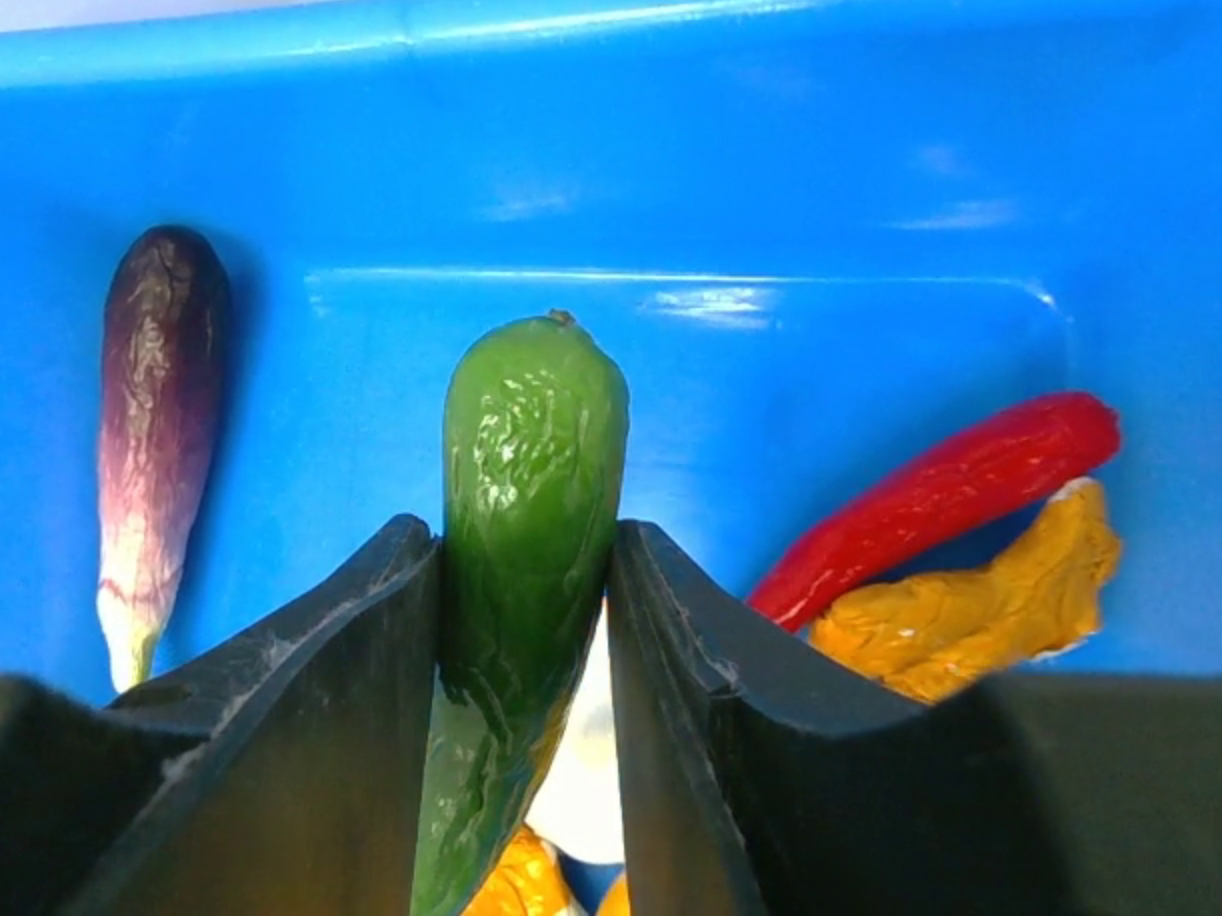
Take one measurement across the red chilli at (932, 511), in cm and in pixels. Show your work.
Real size ≈ 2.2 cm
Endpoints: (908, 464), (947, 538)
Apparent size = √((947 − 908)² + (538 − 464)²) = 84 px
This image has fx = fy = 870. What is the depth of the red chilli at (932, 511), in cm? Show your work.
Distance = focal length × real size / apparent size = 870 × 2.2 / 84 = 22.8 cm
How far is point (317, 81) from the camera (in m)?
0.210
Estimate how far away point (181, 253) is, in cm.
31.0
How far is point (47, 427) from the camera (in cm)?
30.6
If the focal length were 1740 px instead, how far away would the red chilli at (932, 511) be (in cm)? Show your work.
Distance = focal length × real size / apparent size = 1740 × 2.2 / 84 = 45.6 cm
